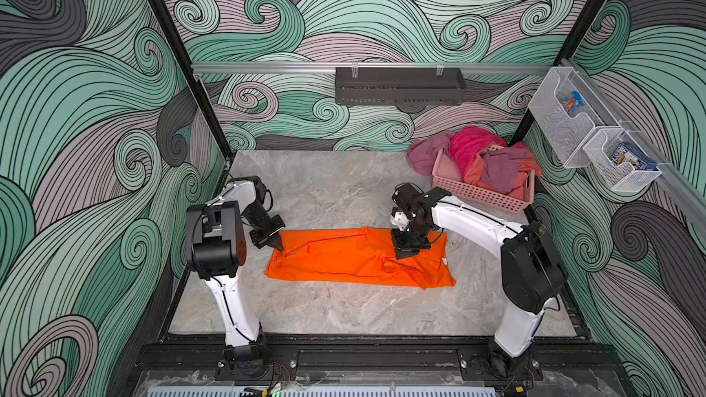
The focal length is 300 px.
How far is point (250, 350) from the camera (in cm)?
64.1
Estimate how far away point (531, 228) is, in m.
0.508
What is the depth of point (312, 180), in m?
1.151
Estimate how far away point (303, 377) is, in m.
0.737
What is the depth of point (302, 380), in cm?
73.4
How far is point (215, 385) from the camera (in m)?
0.725
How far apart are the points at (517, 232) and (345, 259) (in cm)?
54.4
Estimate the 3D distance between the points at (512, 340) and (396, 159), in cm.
75.1
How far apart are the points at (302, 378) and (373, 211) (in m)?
0.533
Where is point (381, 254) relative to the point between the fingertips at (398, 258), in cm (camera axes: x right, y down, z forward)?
-4.6, 0.3, 5.7
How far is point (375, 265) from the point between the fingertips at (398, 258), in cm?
8.7
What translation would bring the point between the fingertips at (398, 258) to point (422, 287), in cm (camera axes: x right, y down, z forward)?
6.6, 8.1, -1.0
